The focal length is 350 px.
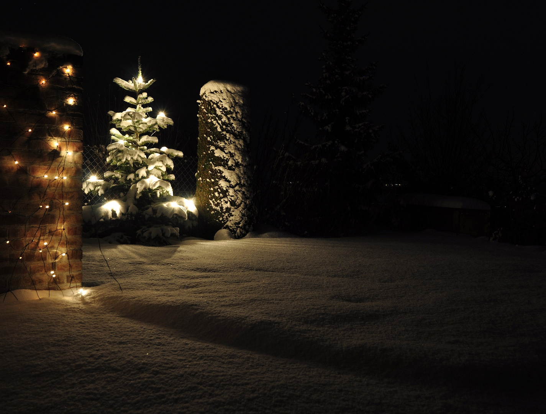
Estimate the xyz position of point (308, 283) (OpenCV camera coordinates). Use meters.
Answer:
(0.27, 0.59, 2.70)

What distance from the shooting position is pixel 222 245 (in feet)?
14.1

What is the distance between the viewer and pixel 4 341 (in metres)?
1.67

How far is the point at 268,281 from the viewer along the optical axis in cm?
271

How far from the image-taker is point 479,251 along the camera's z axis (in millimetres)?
4223

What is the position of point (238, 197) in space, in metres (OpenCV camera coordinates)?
(-0.52, -0.15, 5.30)

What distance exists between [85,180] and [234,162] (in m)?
2.26

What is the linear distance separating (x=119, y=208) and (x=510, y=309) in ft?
14.0

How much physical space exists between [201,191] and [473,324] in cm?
425

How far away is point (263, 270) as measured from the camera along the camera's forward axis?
3057 mm

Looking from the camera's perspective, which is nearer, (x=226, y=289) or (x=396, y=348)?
(x=396, y=348)

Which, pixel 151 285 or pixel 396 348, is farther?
pixel 151 285

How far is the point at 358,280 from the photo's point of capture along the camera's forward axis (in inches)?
111

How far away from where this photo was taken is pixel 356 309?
214cm

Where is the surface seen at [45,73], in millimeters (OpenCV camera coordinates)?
(-1499, -875, 2301)

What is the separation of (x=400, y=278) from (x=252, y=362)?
5.68ft

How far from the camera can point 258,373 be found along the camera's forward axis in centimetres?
148

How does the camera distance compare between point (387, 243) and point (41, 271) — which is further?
point (387, 243)

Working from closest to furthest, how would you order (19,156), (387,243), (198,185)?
(19,156)
(387,243)
(198,185)

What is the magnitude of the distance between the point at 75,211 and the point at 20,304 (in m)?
0.66

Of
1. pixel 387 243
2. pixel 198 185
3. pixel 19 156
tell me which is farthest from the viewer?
pixel 198 185

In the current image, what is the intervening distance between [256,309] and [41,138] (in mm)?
1780

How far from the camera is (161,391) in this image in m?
1.33
